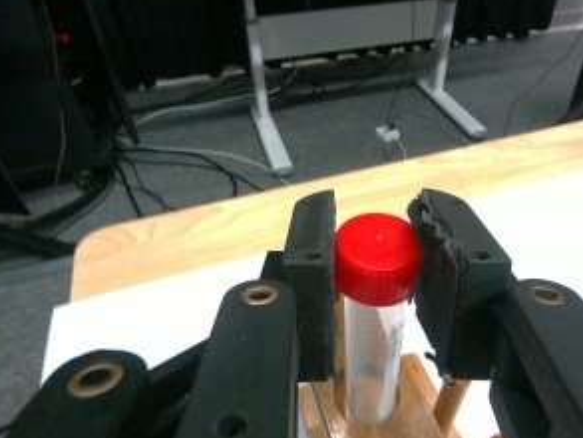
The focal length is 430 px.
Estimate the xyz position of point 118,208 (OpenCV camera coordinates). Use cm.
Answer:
(-53.1, -3.4, 139.9)

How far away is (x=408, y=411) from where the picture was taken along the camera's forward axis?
0.138 metres

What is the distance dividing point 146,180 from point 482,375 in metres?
1.523

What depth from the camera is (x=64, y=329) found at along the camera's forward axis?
28.4cm

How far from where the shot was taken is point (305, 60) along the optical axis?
211.7cm

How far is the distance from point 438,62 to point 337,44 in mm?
426

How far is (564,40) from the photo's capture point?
2217 millimetres

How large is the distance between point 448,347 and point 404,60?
2273 millimetres

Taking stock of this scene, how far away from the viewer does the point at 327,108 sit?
1795mm

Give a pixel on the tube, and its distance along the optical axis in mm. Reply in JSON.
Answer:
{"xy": [373, 311], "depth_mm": 87}

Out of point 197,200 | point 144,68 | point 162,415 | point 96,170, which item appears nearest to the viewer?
point 162,415

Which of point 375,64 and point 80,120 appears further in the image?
point 375,64

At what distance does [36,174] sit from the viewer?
124.7 centimetres

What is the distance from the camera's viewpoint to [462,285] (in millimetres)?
71

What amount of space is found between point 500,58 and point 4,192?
84.27 inches

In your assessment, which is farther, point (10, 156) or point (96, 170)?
point (96, 170)

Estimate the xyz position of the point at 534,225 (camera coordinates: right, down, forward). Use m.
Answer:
(0.189, 0.005, 0.319)

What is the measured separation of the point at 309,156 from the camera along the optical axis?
5.030 feet
